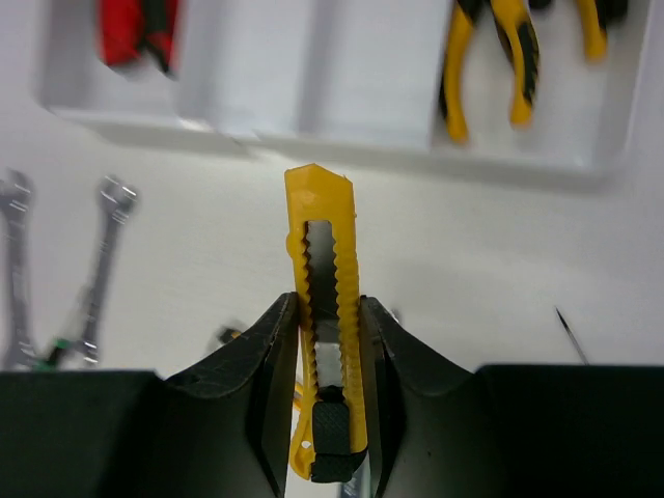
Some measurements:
Prompt: How much distance lies between pixel 420,248 and the yellow snap-off cutter located at 322,197, point to point? Answer in a sentence.
Response: As the crow flies, pixel 420,248 to the yellow snap-off cutter located at 322,197 is 15.2 centimetres.

Prompt: In terms of distance from the camera, by what margin does pixel 111,74 exceed the yellow snap-off cutter located at 322,197? Answer in a sentence.
Response: How much farther pixel 111,74 is than the yellow snap-off cutter located at 322,197 from the camera: 17.5 centimetres.

Prompt: which is deeper pixel 529,101 or pixel 420,248
Answer in a sentence.
Response: Seen from the camera, of pixel 529,101 and pixel 420,248 the further one is pixel 420,248.

